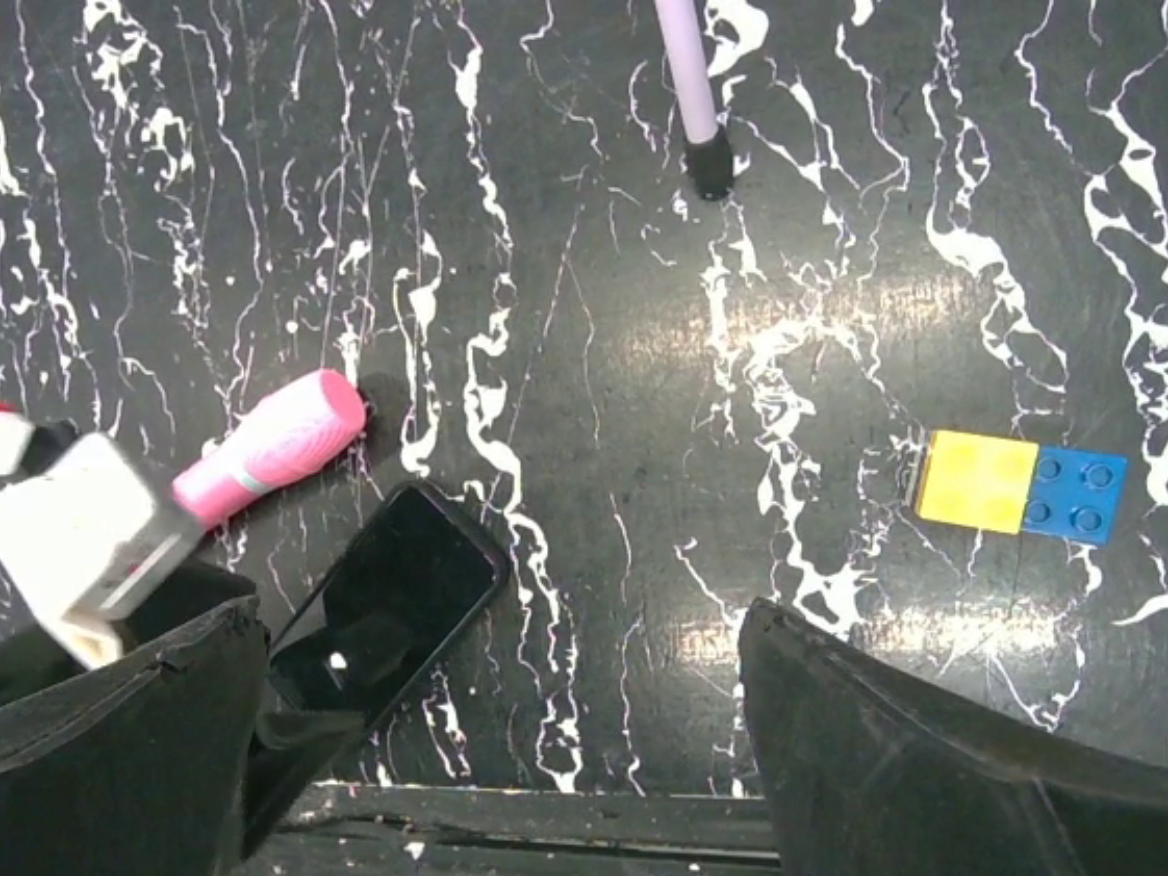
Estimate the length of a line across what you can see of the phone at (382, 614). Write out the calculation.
Physical size ≈ 7.4 cm
Opposite edges: (332, 570), (435, 661)
Size in the image = √((435 − 332)² + (661 − 570)²) = 137 px
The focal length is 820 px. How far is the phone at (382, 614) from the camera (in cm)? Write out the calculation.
Depth = focal length × physical size / size in the image = 820 × 7.4 / 137 = 44.3 cm
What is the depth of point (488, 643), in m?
0.419
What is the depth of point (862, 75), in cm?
33.5
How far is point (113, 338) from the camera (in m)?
0.488
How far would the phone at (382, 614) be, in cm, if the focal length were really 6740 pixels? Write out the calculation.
Depth = focal length × physical size / size in the image = 6740 × 7.4 / 137 = 364.1 cm
